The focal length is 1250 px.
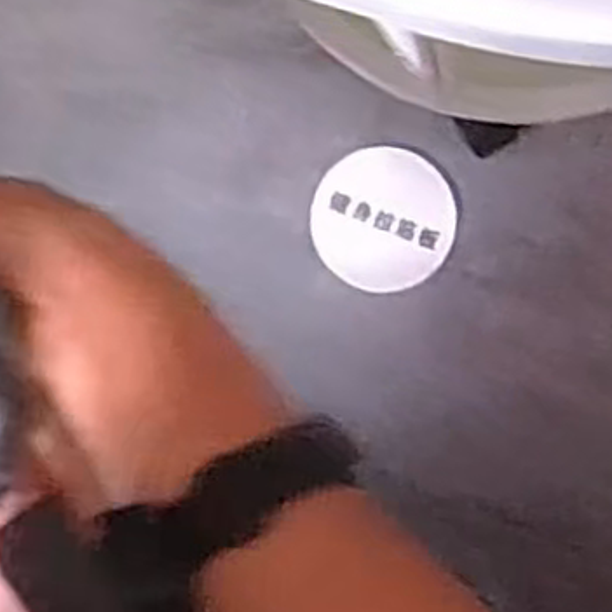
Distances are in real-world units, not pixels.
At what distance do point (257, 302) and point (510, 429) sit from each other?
13.3 cm

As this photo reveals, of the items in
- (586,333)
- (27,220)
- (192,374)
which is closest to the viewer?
(192,374)

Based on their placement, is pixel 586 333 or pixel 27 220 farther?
pixel 586 333

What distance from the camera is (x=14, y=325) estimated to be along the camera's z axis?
44.0 cm

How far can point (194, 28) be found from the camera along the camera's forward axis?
21.95 inches

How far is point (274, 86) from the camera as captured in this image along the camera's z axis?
1.865 ft

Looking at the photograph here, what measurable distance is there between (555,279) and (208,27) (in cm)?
19.4

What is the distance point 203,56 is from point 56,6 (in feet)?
0.255

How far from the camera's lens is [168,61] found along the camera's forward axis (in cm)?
56.4

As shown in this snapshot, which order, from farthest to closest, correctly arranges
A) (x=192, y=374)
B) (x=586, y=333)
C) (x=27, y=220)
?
1. (x=586, y=333)
2. (x=27, y=220)
3. (x=192, y=374)

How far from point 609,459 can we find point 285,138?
21.0 cm

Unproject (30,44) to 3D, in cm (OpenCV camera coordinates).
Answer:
(-12.9, -12.3, 59.3)

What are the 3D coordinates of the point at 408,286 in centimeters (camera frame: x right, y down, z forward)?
(4.8, -0.9, 58.3)

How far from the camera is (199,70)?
564 millimetres

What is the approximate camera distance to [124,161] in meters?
0.578

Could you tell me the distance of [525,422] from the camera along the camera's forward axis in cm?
58.1

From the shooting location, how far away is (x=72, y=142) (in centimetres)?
58.9

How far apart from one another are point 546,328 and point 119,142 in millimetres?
215

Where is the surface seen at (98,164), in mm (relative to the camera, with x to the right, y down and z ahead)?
(-96, -65, 584)

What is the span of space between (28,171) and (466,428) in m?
0.241

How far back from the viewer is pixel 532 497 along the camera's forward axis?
0.580 meters

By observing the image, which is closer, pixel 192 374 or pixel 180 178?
pixel 192 374
